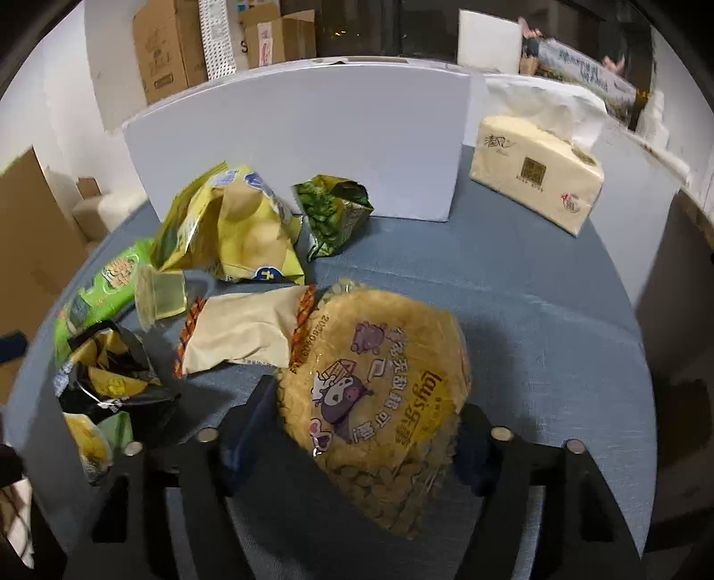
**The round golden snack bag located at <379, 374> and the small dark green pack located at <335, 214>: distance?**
approximately 0.097 meters

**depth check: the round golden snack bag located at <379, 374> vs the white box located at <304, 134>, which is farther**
the white box

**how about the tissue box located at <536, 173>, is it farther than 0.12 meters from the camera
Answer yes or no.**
yes

